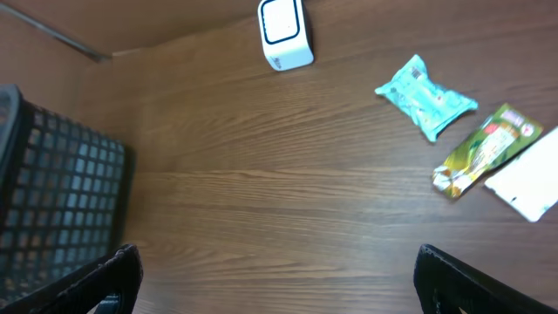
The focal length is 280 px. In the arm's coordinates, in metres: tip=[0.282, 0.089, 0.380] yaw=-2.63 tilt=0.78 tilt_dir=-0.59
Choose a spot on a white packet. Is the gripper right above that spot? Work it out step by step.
White packet: pixel (527, 183)
Spot straight below the gripper: (381, 235)
Offset right in the picture ~ 0.185 m
Offset up in the picture ~ 0.066 m
Picture right, in the arm's axes = (cos(yaw), sin(yaw)) = (cos(-2.63), sin(-2.63)) = (-0.872, -0.490)
Picture up, in the arm's axes = (-sin(yaw), cos(yaw)) = (0.490, -0.872)
Move = offset right * picture right + offset up * picture up = 0.185 * (-0.872, -0.490) + 0.066 * (0.490, -0.872) = (-0.129, -0.148) m
Goal = tip + move = (0.282, 0.089) + (-0.129, -0.148) = (0.153, -0.059) m
Distance to move = sqrt((-0.129)**2 + (-0.148)**2) = 0.196 m
Lined up (within 0.02 m)? 0.196 >= 0.02, so no
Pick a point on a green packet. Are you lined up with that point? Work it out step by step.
Green packet: pixel (485, 150)
Spot straight below the gripper: (381, 235)
Offset right in the picture ~ 0.141 m
Offset up in the picture ~ 0.108 m
Picture right, in the arm's axes = (cos(yaw), sin(yaw)) = (cos(-2.63), sin(-2.63)) = (-0.872, -0.490)
Picture up, in the arm's axes = (-sin(yaw), cos(yaw)) = (0.490, -0.872)
Move = offset right * picture right + offset up * picture up = 0.141 * (-0.872, -0.490) + 0.108 * (0.490, -0.872) = (-0.070, -0.163) m
Goal = tip + move = (0.282, 0.089) + (-0.070, -0.163) = (0.212, -0.074) m
Distance to move = sqrt((-0.070)**2 + (-0.163)**2) = 0.177 m
Lined up (within 0.02 m)? 0.177 >= 0.02, so no
